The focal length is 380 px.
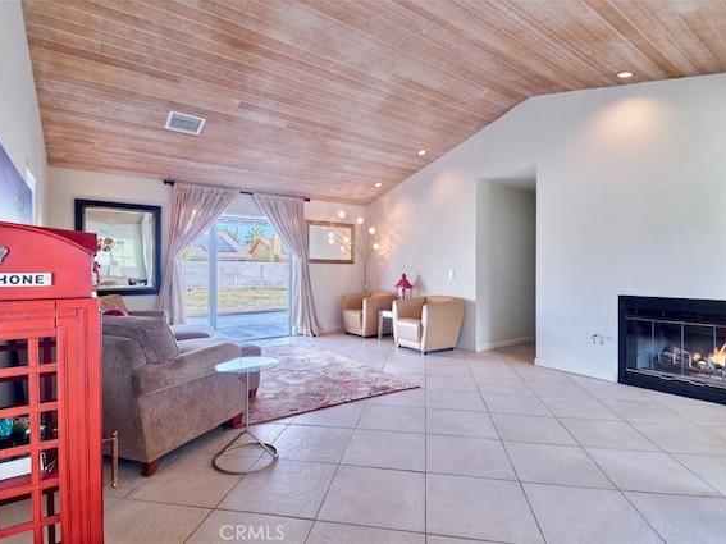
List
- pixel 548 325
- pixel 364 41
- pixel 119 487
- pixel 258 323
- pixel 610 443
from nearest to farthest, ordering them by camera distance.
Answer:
1. pixel 119 487
2. pixel 610 443
3. pixel 364 41
4. pixel 548 325
5. pixel 258 323

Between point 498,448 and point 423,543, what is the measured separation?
1.07 meters

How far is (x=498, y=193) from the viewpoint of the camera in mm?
5649

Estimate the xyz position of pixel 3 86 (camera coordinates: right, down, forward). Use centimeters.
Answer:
(-203, -105, 211)

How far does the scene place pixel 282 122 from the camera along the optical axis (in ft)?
14.1

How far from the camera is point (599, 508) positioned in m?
1.91

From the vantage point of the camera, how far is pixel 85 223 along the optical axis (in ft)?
15.8

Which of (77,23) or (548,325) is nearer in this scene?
(77,23)

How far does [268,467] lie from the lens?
7.52 ft

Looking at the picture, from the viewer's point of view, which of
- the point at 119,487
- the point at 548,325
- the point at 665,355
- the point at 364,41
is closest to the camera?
the point at 119,487

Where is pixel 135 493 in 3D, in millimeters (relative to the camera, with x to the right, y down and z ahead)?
(-1234, 1198, 2035)

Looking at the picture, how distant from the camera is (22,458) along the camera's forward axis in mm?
1017

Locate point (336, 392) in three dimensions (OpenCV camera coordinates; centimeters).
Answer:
(-26, 116, 363)

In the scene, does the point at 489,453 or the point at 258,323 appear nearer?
the point at 489,453

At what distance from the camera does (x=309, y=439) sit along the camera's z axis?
2.67 metres

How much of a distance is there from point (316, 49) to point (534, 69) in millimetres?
2191

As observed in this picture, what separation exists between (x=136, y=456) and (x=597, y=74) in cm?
503

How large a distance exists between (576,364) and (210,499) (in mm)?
4035

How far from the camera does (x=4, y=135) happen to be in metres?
2.14

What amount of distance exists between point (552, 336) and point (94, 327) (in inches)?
185

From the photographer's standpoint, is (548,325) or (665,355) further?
(548,325)

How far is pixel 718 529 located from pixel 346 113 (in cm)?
435

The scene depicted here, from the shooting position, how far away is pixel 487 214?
547 cm
